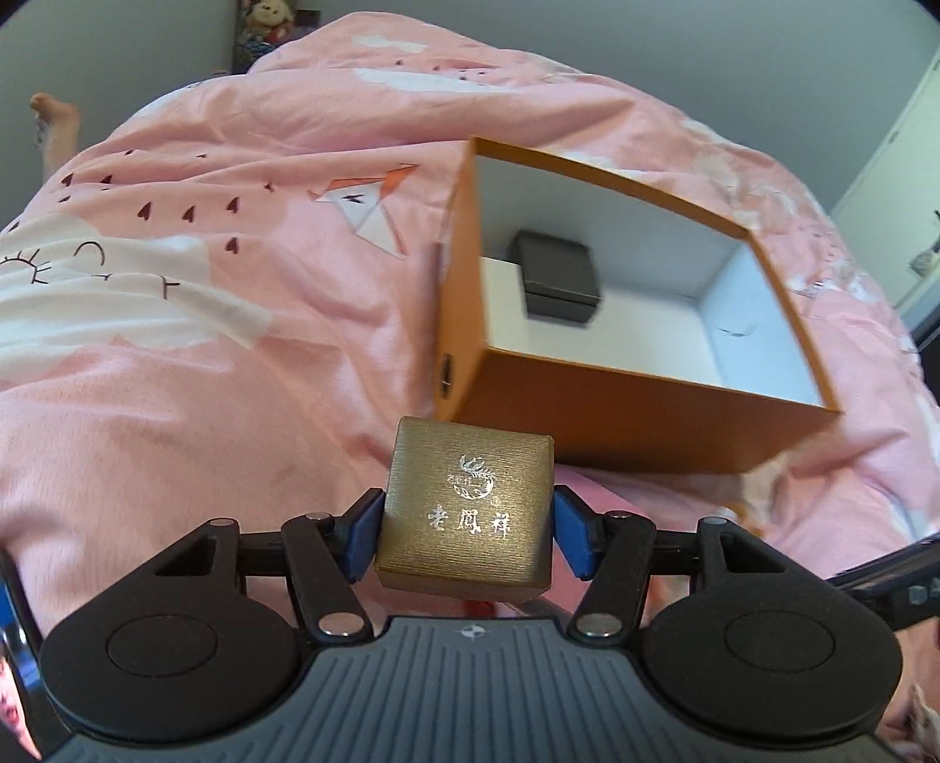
Could you tell me the width of the small gold box at column 468, row 502, in cm? 5.2 centimetres
the depth at the orange box at column 693, row 369, in cm? 39.4 centimetres
Depth to the pink bedspread at column 217, row 335, please. In cm, please. 20.8 centimetres
From where this photo was taken, how far away is the small gold box at column 468, row 502, in cm? 13.3 centimetres
